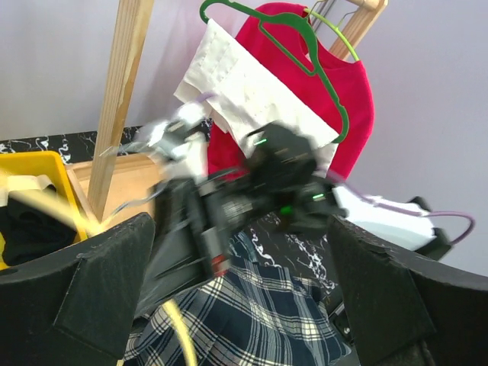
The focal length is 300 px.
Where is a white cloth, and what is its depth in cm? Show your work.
Location: (223, 69)
Edges: (232, 136), (280, 81)
Size in the image = √((280 − 232)² + (136 − 81)²) = 73 px
Real size ≈ 15.5 cm
Depth = focal length × real size ÷ size in the image = 300 × 15.5 ÷ 73 = 63.7 cm
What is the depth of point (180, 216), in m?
0.275
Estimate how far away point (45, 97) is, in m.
0.646
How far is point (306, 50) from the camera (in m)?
0.668
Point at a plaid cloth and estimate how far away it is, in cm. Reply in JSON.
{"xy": [258, 316], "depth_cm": 44.9}
